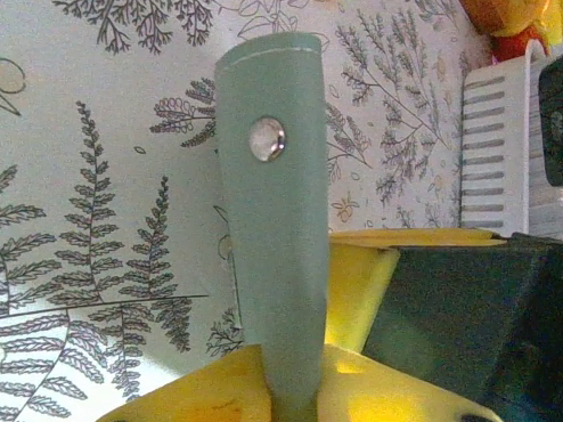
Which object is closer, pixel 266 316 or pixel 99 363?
pixel 266 316

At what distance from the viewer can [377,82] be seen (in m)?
0.20

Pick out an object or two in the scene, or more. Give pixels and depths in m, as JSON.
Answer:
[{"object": "tray", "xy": [494, 148], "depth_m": 0.262}]

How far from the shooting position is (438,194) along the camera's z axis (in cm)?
25.5

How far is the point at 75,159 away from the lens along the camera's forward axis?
0.10m

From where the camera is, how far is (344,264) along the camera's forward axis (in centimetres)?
11.7

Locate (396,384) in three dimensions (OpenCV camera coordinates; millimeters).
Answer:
(19, 29, 73)

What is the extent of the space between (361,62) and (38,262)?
153mm

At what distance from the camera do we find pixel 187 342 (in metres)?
0.13

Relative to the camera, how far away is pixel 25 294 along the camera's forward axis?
0.10 m

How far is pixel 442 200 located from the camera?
0.26 m

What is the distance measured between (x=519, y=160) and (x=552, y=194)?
25 millimetres

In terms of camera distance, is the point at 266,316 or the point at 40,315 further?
the point at 40,315

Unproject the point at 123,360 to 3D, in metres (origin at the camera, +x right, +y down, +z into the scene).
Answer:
(-0.040, 0.038, 0.113)

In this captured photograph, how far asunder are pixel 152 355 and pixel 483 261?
0.09 metres

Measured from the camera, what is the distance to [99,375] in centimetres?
10.8

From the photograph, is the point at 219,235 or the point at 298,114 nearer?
the point at 298,114

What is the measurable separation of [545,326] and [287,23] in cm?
12.6
